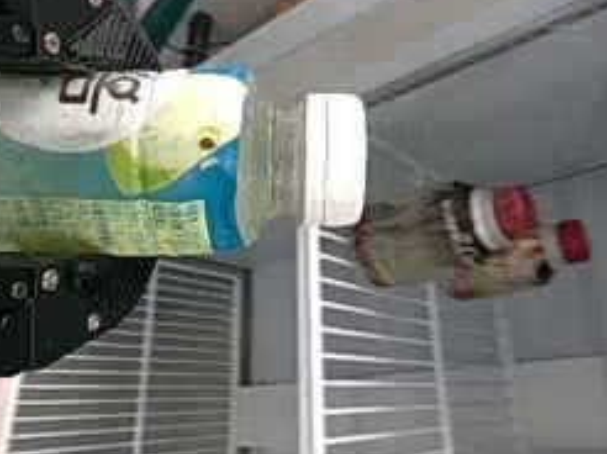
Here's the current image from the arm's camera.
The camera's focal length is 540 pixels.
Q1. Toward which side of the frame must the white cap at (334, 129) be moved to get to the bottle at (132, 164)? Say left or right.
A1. Left.

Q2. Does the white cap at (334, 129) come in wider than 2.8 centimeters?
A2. No.

